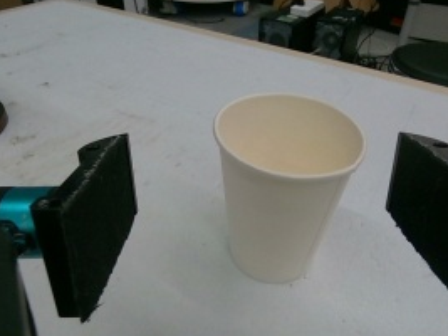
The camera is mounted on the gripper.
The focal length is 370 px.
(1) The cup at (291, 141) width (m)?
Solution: Approximately 0.059m.
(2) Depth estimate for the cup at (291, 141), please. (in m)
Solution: 0.209m.
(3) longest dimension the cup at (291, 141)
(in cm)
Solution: Estimated 10.1cm.
